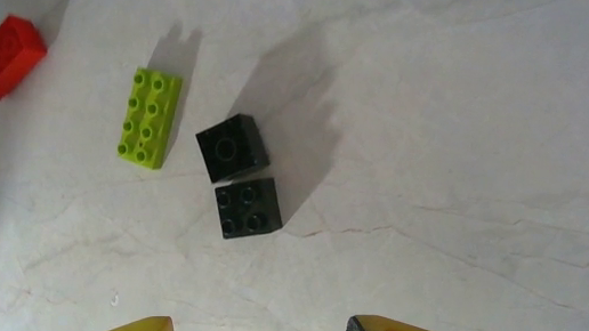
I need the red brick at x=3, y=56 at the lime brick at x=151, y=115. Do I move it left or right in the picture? Right
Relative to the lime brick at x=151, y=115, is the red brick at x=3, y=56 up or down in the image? Up
